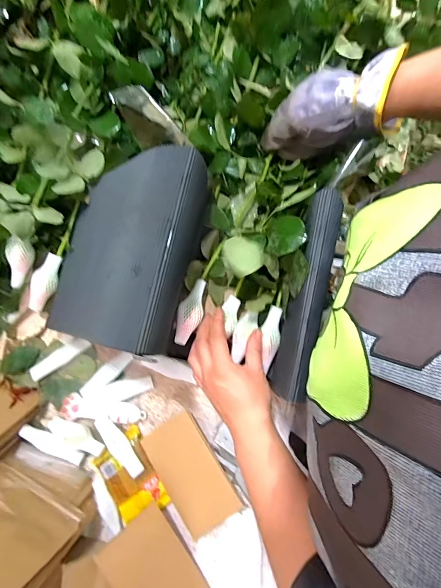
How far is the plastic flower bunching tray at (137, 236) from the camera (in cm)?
34.6
